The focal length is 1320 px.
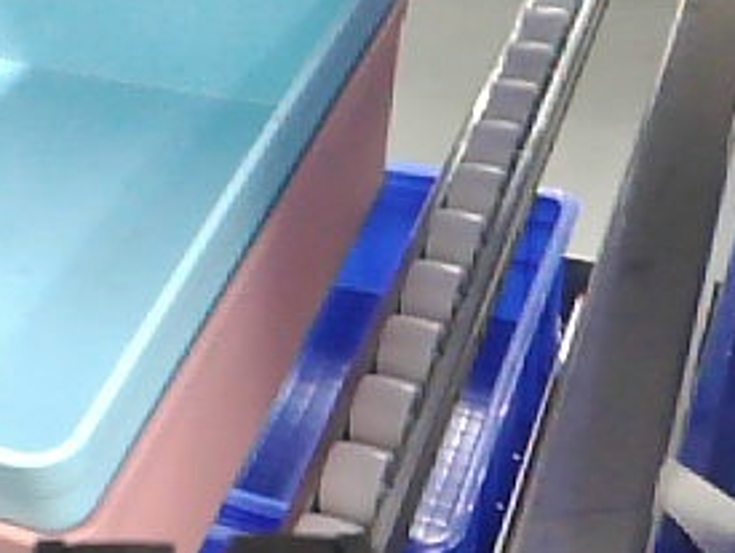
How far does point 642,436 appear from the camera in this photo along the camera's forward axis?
470 mm

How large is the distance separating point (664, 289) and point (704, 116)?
124mm

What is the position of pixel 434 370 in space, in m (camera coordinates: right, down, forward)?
(0.026, 0.038, 0.537)

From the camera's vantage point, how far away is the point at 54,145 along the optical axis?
0.593 meters

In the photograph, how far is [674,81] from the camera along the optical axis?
640mm

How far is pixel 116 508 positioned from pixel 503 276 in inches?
10.50

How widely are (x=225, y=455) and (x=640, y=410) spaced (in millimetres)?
145

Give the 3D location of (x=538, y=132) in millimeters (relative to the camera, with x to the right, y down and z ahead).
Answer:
(80, -69, 645)

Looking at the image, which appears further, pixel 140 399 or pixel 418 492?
pixel 418 492

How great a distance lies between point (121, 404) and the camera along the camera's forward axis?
0.360 meters

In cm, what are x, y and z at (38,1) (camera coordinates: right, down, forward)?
(-15.5, -13.1, 61.3)

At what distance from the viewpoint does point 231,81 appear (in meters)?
0.609

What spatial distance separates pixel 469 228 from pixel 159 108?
0.504 feet

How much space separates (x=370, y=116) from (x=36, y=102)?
174mm

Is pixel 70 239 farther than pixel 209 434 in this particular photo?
Yes

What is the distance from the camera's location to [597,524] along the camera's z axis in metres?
0.441

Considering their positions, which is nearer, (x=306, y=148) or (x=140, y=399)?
(x=140, y=399)

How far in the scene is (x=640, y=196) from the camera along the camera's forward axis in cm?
57.4

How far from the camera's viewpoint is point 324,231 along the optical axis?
1.722ft

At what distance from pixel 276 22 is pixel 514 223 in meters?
0.139

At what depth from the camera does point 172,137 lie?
59.5cm
